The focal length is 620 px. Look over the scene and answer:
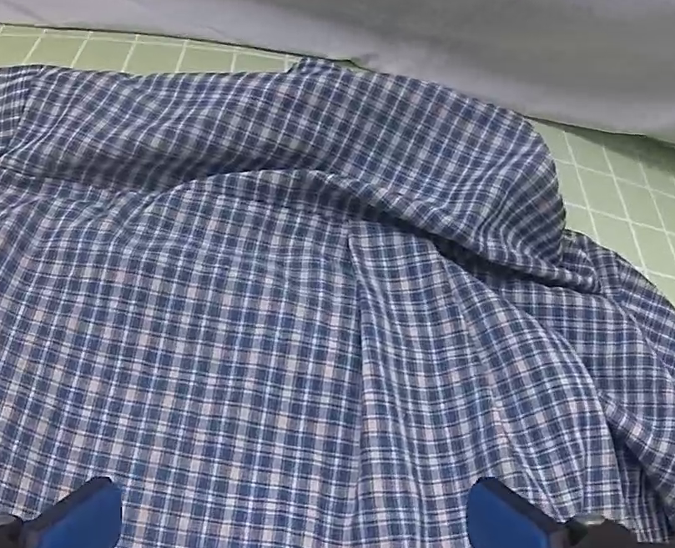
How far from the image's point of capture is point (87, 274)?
274 mm

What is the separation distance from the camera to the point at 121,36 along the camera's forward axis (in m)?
0.424

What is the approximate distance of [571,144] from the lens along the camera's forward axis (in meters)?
0.471

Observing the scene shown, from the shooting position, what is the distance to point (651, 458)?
0.868ft

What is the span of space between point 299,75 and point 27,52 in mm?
224

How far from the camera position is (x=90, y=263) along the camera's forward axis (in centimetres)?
27.7

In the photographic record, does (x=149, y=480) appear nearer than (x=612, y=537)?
No

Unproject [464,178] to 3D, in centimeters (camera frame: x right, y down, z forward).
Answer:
(6.6, -5.1, 31.9)

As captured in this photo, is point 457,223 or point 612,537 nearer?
point 612,537

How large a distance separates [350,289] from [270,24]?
23.6cm

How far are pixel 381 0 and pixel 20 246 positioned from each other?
11.37 inches

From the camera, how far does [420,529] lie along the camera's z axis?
236 millimetres

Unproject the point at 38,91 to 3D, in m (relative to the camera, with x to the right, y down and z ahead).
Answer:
(-0.167, -0.108, 0.314)

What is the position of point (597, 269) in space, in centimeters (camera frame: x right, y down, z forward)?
(14.4, -0.4, 32.3)

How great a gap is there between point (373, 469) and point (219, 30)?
13.13 inches

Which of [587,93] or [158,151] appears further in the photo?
[587,93]

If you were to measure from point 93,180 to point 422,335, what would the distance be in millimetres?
186

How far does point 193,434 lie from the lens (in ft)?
0.804

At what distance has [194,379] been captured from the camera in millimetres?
260

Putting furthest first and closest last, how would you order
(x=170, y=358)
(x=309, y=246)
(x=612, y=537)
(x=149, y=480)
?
(x=309, y=246), (x=170, y=358), (x=149, y=480), (x=612, y=537)

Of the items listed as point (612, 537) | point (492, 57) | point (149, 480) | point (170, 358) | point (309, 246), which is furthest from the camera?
point (492, 57)

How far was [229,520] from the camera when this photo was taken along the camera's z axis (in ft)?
0.740

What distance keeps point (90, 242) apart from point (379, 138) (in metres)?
0.157
